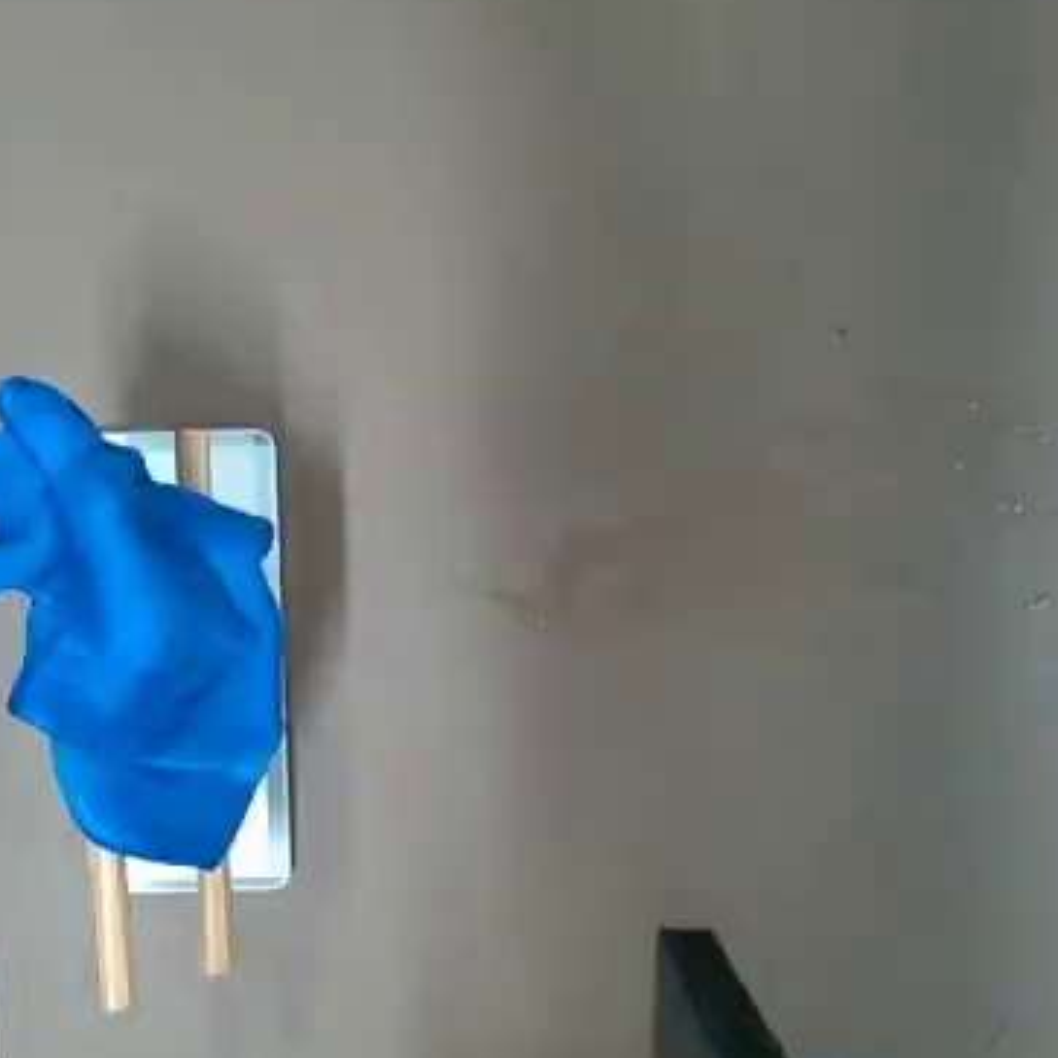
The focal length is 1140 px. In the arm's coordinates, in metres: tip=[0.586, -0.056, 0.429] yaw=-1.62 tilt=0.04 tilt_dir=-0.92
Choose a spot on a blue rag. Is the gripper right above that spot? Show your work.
Blue rag: pixel (147, 680)
Going straight down, the gripper lands at: (359, 595)
Offset right in the image ≈ -0.077 m
Offset up in the image ≈ -0.012 m
Image right, in the arm's axes = (cos(yaw), sin(yaw)) = (cos(-1.62), sin(-1.62)) = (-0.049, -0.999)
Image up, in the arm's axes = (-sin(yaw), cos(yaw)) = (0.999, -0.049)
Move = offset right · image right + offset up · image up = -0.077 · (-0.049, -0.999) + (-0.012) · (0.999, -0.049) = (-0.008, 0.078) m
Goal = tip + move = (0.586, -0.056) + (-0.008, 0.078) = (0.578, 0.022) m
Distance to move = √((-0.008)² + 0.078²) = 0.078 m
Lined up (within 0.02 m)? 0.078 ≥ 0.02, so no
